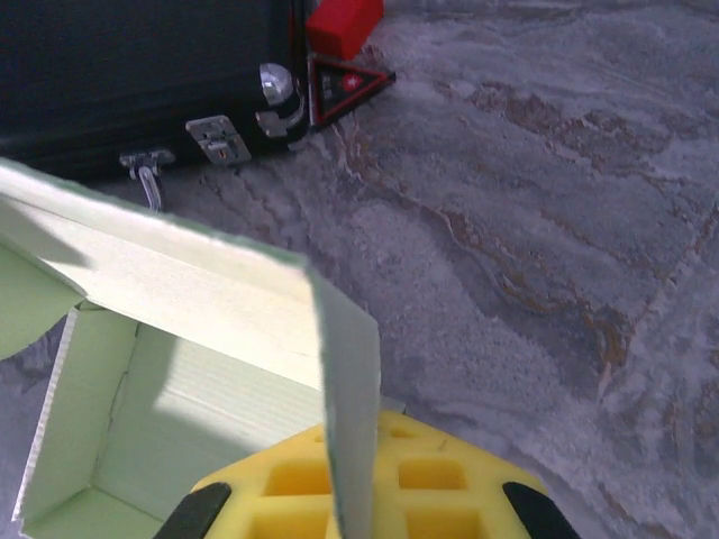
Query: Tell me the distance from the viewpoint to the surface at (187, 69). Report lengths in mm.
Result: 248 millimetres
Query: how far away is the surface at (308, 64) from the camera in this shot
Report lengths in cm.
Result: 31.3 centimetres
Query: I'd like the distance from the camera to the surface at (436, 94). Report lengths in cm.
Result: 29.8 centimetres
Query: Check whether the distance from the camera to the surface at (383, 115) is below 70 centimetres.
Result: yep
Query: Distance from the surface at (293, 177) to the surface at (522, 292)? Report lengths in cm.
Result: 15.9 centimetres
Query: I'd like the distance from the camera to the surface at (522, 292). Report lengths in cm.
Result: 23.9 centimetres
